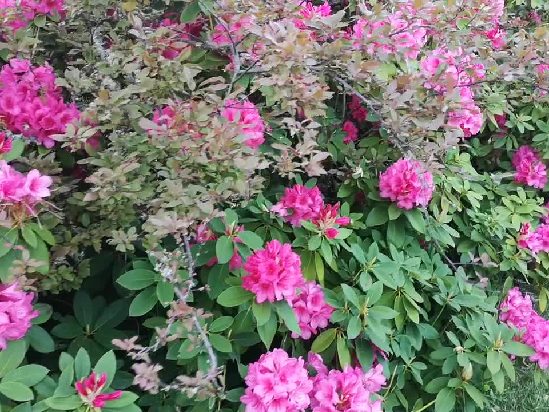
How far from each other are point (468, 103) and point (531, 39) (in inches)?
16.2

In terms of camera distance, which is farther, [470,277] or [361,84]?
[470,277]

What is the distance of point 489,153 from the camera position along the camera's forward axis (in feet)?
9.83

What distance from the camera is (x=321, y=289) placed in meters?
1.70

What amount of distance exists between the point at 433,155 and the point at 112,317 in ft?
3.94

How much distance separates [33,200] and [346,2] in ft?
5.99

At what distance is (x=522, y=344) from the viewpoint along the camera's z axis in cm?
194

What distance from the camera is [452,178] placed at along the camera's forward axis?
2286mm

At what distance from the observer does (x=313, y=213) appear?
1.73m

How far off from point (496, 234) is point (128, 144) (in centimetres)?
175

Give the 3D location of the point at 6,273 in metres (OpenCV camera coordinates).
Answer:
(-0.63, 0.16, 1.22)

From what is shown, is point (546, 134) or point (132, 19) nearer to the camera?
point (132, 19)

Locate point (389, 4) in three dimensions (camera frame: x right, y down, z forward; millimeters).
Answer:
(457, -800, 2032)

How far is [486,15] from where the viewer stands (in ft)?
6.92

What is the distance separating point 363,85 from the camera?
1767 mm

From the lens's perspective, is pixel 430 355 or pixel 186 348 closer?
pixel 186 348

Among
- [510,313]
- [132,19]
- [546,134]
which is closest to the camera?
[132,19]

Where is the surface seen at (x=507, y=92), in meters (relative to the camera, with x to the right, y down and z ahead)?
(1.21, -0.58, 2.63)

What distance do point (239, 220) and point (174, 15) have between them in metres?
0.85

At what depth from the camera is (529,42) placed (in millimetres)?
2020

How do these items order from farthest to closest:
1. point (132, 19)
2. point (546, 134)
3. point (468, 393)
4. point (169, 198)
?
1. point (546, 134)
2. point (468, 393)
3. point (132, 19)
4. point (169, 198)

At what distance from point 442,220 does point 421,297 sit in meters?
0.40

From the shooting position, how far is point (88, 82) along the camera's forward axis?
1.49 m
